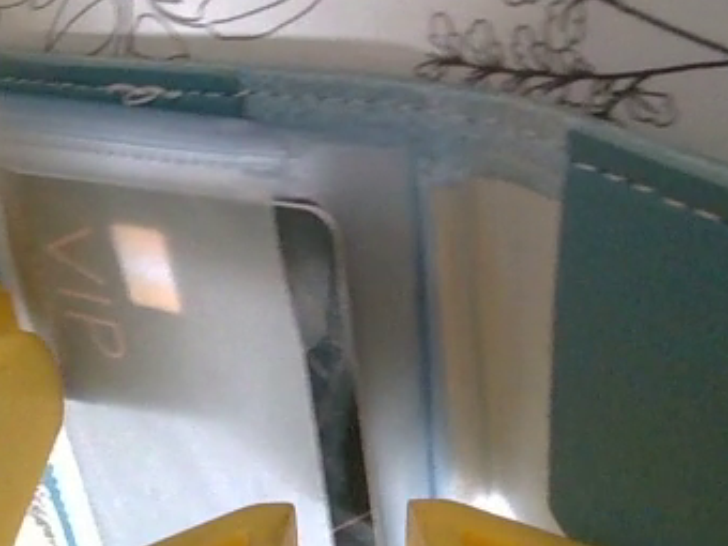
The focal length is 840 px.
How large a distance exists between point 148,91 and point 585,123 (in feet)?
0.170

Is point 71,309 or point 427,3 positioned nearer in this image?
point 427,3

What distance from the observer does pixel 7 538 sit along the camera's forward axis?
0.105 m

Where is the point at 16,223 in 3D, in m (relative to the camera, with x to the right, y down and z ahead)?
(-0.047, -0.007, 0.112)

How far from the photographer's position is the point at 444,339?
90 millimetres

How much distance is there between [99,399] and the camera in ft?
0.391

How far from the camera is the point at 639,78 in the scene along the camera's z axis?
74mm

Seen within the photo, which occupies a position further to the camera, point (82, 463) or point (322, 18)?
point (82, 463)

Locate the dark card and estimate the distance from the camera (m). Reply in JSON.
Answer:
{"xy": [341, 414], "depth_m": 0.098}

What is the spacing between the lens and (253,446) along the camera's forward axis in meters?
0.107

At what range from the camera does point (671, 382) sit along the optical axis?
0.075 m

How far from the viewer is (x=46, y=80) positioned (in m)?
0.108

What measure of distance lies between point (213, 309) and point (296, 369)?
0.041 ft

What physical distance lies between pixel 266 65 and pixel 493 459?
5.2 cm

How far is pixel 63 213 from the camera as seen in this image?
10.5 centimetres

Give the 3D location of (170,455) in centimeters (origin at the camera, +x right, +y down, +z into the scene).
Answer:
(-2.7, 2.5, 11.7)

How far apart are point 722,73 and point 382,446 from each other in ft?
0.176
